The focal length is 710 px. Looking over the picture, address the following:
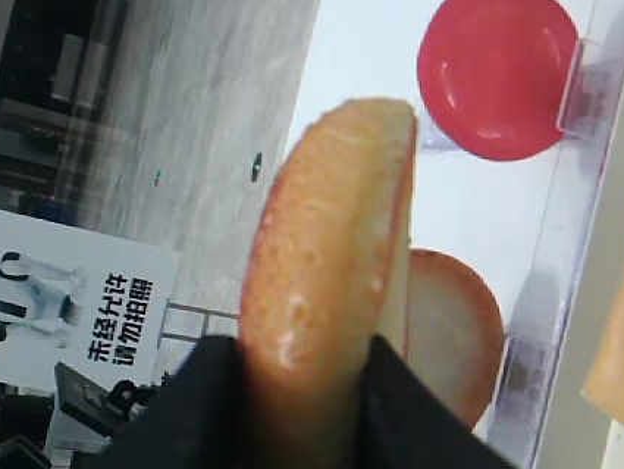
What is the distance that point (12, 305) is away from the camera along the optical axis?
2492 mm

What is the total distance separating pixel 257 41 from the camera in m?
4.145

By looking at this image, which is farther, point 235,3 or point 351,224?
point 235,3

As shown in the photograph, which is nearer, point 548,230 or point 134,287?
point 548,230

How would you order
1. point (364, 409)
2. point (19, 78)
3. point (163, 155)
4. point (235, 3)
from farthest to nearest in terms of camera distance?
point (19, 78)
point (163, 155)
point (235, 3)
point (364, 409)

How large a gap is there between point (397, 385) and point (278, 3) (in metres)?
4.043

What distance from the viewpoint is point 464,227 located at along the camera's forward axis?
416 mm

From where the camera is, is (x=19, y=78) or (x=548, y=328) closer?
(x=548, y=328)

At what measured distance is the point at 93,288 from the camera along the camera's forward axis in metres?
2.623

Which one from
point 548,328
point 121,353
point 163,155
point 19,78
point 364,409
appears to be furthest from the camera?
point 19,78

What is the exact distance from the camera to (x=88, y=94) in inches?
259.86

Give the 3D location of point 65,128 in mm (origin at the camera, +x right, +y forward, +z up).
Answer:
(-2239, 6473, 960)

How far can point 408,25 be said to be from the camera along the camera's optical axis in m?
0.537

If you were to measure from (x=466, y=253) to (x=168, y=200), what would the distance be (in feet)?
16.518

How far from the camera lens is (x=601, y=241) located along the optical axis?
287mm

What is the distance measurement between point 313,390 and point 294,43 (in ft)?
11.802

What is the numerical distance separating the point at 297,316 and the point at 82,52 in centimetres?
700.6

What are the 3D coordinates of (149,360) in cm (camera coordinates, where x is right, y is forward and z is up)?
(-61.1, 267.7, -47.4)

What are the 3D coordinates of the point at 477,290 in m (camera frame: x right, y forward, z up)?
(0.078, 0.339, -0.026)

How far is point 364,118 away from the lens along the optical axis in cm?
11.7

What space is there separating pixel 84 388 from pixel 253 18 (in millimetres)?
3510

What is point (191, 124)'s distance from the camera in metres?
5.146

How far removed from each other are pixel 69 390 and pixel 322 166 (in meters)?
1.113
